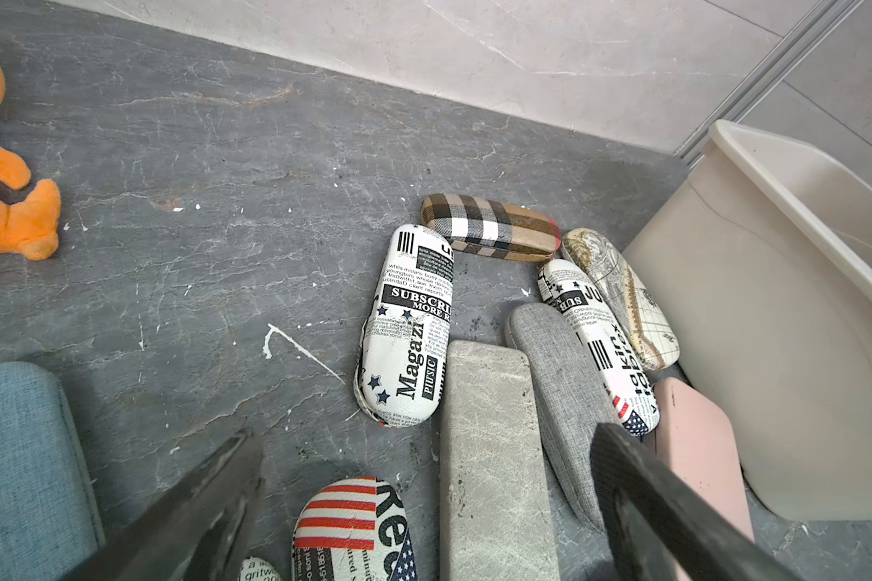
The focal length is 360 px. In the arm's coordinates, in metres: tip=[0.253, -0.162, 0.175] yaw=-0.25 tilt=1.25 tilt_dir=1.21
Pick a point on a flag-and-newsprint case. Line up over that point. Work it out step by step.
Flag-and-newsprint case: at (345, 527)
Spot straight below the gripper: (348, 531)
Offset right in the picture ≈ -0.002 m
Offset up in the picture ≈ 0.001 m
Picture right, in the arm's axes = (cos(yaw), sin(yaw)) = (cos(-0.25), sin(-0.25)) = (0.969, -0.247)
Picture up, in the arm's axes = (-sin(yaw), cos(yaw)) = (0.247, 0.969)
Move = offset right * picture right + offset up * picture up = -0.002 * (0.969, -0.247) + 0.001 * (0.247, 0.969) = (-0.002, 0.001) m
Target = tip + move = (0.253, -0.162) + (-0.002, 0.001) = (0.251, -0.161) m
Length of the move = sqrt((-0.002)^2 + 0.001^2) = 0.002 m
Lined up before moving (within 0.02 m)? 0.002 < 0.02, so yes
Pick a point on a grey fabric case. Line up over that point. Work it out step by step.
Grey fabric case: at (557, 389)
Spot straight below the gripper: (348, 531)
Offset right in the picture ≈ 0.144 m
Offset up in the picture ≈ 0.088 m
Picture right, in the arm's axes = (cos(yaw), sin(yaw)) = (cos(-0.25), sin(-0.25)) = (0.969, -0.247)
Picture up, in the arm's axes = (-sin(yaw), cos(yaw)) = (0.247, 0.969)
Move = offset right * picture right + offset up * picture up = 0.144 * (0.969, -0.247) + 0.088 * (0.247, 0.969) = (0.161, 0.050) m
Target = tip + move = (0.253, -0.162) + (0.161, 0.050) = (0.414, -0.112) m
Length of the move = sqrt(0.161^2 + 0.050^2) = 0.169 m
Lined up before moving (within 0.02 m)? 0.169 >= 0.02, so no
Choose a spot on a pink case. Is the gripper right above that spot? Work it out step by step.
Pink case: at (697, 444)
Spot straight below the gripper: (348, 531)
Offset right in the picture ≈ 0.269 m
Offset up in the picture ≈ 0.065 m
Picture right, in the arm's axes = (cos(yaw), sin(yaw)) = (cos(-0.25), sin(-0.25)) = (0.969, -0.247)
Picture up, in the arm's axes = (-sin(yaw), cos(yaw)) = (0.247, 0.969)
Move = offset right * picture right + offset up * picture up = 0.269 * (0.969, -0.247) + 0.065 * (0.247, 0.969) = (0.277, -0.003) m
Target = tip + move = (0.253, -0.162) + (0.277, -0.003) = (0.530, -0.165) m
Length of the move = sqrt(0.277^2 + (-0.003)^2) = 0.277 m
Lined up (within 0.02 m)? 0.277 >= 0.02, so no
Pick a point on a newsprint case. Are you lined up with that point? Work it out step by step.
Newsprint case: at (408, 327)
Spot straight below the gripper: (348, 531)
Offset right in the picture ≈ 0.025 m
Offset up in the picture ≈ 0.115 m
Picture right, in the arm's axes = (cos(yaw), sin(yaw)) = (cos(-0.25), sin(-0.25)) = (0.969, -0.247)
Picture up, in the arm's axes = (-sin(yaw), cos(yaw)) = (0.247, 0.969)
Move = offset right * picture right + offset up * picture up = 0.025 * (0.969, -0.247) + 0.115 * (0.247, 0.969) = (0.053, 0.105) m
Target = tip + move = (0.253, -0.162) + (0.053, 0.105) = (0.306, -0.057) m
Length of the move = sqrt(0.053^2 + 0.105^2) = 0.118 m
Lined up (within 0.02 m)? 0.118 >= 0.02, so no
